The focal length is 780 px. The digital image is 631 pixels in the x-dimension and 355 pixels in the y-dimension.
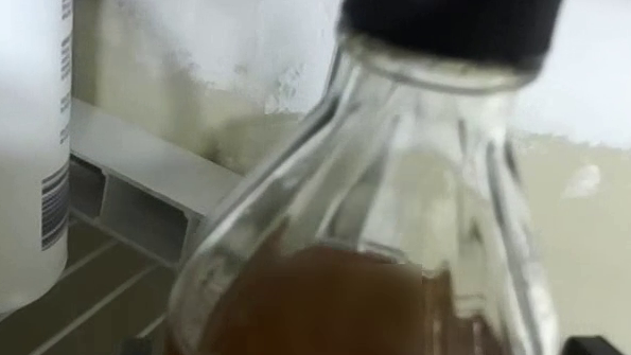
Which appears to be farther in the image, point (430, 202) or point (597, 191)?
point (597, 191)

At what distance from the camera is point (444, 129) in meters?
0.122

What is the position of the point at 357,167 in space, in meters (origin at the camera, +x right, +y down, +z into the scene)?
(0.006, -0.001, 0.127)

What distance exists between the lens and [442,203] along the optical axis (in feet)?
0.411

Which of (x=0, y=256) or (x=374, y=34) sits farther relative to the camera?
(x=0, y=256)

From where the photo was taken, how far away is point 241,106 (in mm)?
423

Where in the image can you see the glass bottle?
[361, 302]

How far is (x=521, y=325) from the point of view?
0.433 ft

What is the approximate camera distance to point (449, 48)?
0.115m

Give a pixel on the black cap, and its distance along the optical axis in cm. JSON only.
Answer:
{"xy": [454, 0], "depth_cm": 11.2}

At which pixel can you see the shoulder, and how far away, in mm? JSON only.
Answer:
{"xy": [342, 206], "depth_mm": 127}

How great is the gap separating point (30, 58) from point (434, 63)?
177 millimetres

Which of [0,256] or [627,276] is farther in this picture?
[627,276]

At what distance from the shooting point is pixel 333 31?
38.6cm

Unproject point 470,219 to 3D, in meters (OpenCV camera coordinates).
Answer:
(0.024, 0.007, 0.126)

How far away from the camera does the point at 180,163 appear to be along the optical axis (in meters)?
0.388

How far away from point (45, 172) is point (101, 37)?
7.38 inches

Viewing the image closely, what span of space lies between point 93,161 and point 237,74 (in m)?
0.097

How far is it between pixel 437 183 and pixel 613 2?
240 millimetres

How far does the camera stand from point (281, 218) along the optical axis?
0.433 feet
